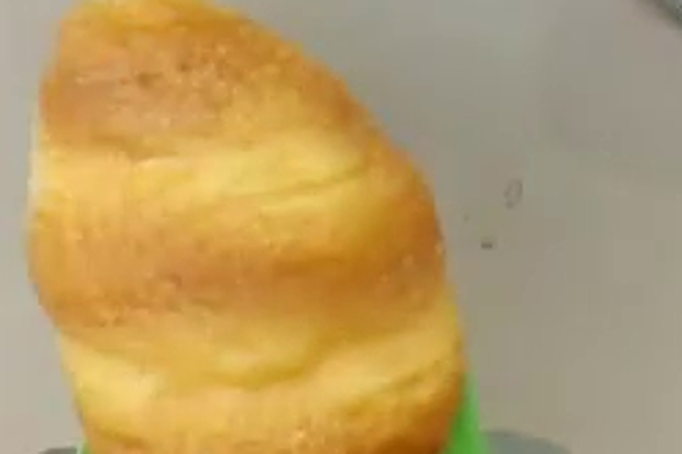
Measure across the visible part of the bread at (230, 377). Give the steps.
Actual size ≈ 4.3 cm
Endpoints: (78, 410), (460, 330)
Size in pixels = √((460 - 78)² + (410 - 330)²) = 390 px
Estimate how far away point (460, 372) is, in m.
0.110
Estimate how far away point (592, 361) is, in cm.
39.8
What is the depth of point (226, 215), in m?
0.097
